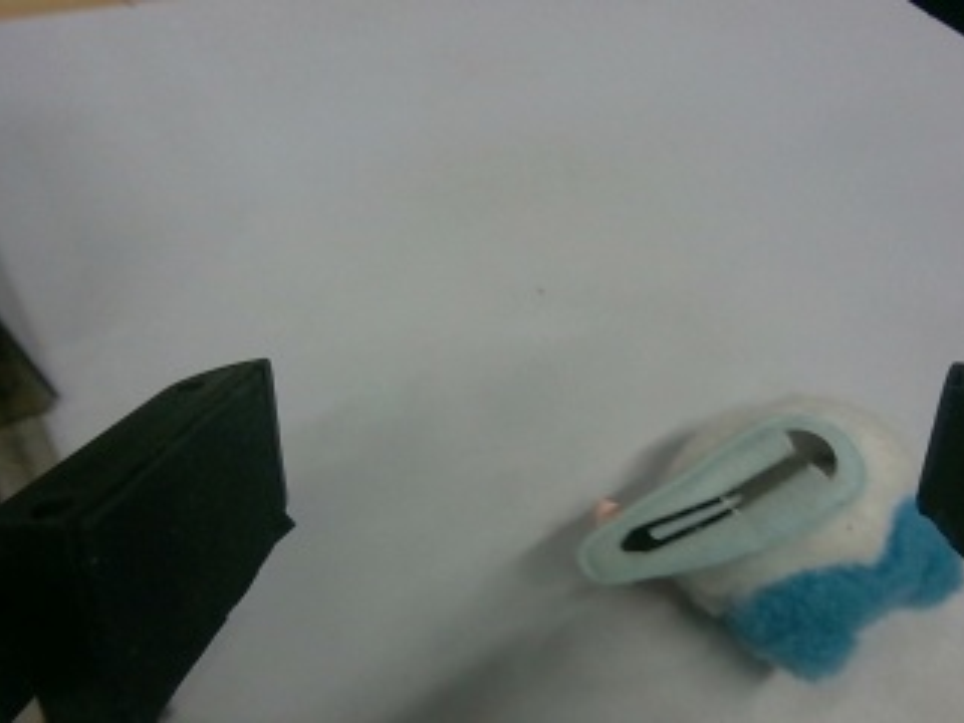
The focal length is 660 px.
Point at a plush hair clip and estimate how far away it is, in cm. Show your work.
Pixel: (766, 549)
Opposite edges: (694, 437), (843, 664)
Size in the image = √((843 - 694)² + (664 - 437)²) = 272 px
True size ≈ 5.9 cm
Depth = focal length × true size / size in the image = 660 × 5.9 / 272 = 14.3 cm
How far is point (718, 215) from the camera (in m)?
0.24
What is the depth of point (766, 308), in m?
0.22
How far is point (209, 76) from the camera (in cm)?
23.0
